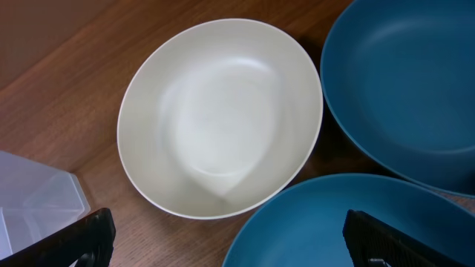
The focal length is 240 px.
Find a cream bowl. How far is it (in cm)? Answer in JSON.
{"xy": [222, 111], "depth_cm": 27.6}
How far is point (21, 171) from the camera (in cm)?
21.1
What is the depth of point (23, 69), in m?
0.401
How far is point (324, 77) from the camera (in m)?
0.210
